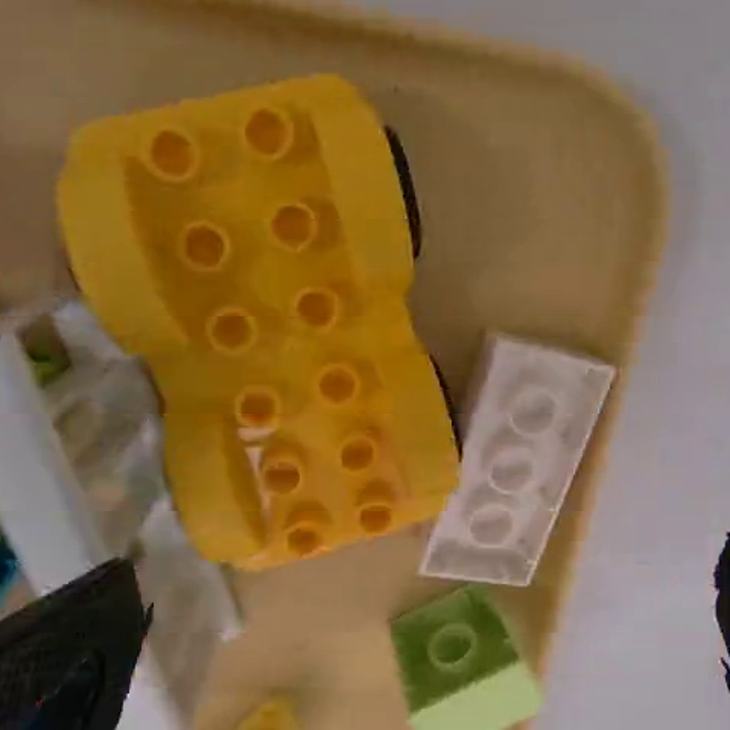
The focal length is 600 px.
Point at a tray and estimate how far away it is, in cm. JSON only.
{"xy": [537, 199], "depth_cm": 14.2}
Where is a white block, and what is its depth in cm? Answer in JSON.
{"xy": [491, 484], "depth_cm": 15.2}
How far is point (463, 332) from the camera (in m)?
0.15
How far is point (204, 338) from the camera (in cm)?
11.3
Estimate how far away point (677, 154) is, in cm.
15.0
